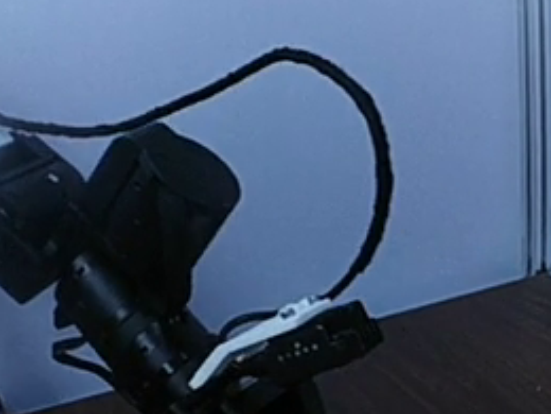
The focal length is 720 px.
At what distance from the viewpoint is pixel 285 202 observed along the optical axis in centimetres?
82.9

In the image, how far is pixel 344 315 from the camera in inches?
12.79

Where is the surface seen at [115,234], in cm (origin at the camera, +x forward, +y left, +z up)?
(37.2, 8.4, -1.3)

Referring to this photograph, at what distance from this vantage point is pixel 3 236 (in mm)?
382

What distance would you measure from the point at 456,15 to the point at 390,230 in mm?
278

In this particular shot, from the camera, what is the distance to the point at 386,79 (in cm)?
83.5

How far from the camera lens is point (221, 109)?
785 millimetres

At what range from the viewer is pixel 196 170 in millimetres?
375

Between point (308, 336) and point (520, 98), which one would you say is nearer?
point (308, 336)

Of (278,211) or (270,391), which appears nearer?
(270,391)

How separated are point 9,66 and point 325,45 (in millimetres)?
346

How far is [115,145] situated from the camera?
370mm

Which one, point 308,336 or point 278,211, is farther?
point 278,211

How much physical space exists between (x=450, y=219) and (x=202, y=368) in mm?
616

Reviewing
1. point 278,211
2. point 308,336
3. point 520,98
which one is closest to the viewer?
point 308,336

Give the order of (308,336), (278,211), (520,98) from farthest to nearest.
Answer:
(520,98), (278,211), (308,336)

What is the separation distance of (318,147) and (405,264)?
195 mm

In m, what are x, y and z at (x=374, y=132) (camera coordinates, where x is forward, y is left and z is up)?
(0.834, -0.114, 0.087)

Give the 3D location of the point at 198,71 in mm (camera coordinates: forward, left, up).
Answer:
(768, 86, 145)

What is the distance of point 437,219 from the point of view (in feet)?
2.952

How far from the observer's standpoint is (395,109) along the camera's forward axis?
84.7 cm

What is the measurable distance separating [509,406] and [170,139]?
0.412 metres

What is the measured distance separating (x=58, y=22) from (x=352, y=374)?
1.547 ft
